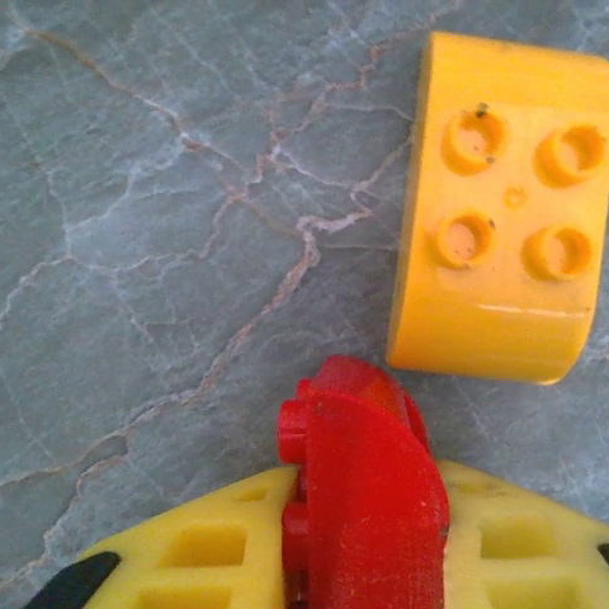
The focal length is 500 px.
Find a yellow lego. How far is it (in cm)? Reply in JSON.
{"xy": [515, 132], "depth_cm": 7.9}
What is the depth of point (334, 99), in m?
0.10
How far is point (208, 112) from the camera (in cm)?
9.6
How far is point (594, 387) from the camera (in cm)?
10.1
